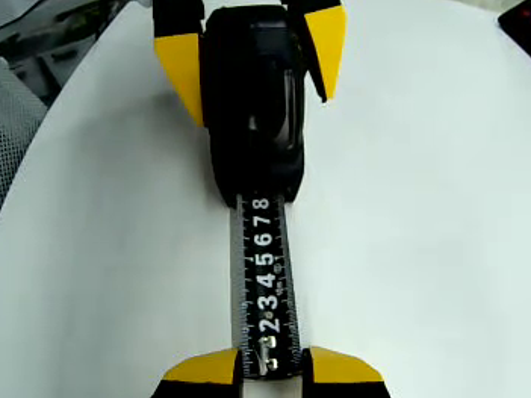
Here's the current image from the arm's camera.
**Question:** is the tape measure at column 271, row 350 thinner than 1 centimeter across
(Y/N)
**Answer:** N

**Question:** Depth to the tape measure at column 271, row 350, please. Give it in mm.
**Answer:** 115 millimeters

